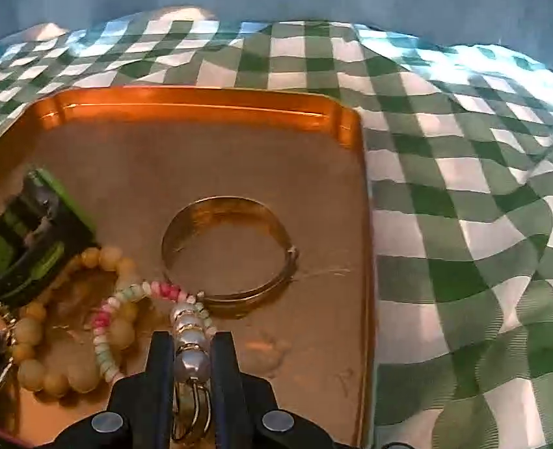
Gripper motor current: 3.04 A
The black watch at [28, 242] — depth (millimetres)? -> roughly 145 mm
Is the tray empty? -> No, there are several pieces of jewelry on it.
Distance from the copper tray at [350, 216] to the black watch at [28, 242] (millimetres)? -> roughly 158 mm
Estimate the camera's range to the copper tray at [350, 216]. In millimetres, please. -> roughly 210 mm
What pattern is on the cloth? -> The cloth has a checked pattern.
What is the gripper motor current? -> 3.04 A
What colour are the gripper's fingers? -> The gripper's fingers are black.
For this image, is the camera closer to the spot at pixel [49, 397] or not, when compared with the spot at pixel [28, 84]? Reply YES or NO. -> YES
